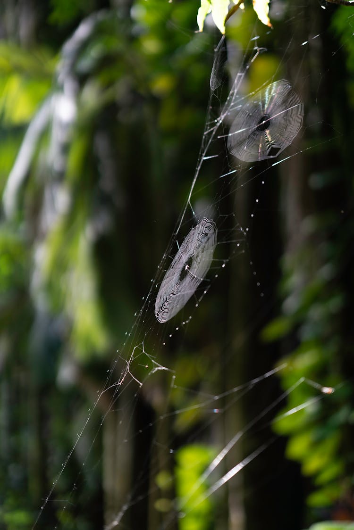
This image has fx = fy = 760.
What length does the spiral web thread at column 187, row 269 have in centimeters? Tell me briefly.
Along its longest axis, the spiral web thread at column 187, row 269 measures 17 cm.

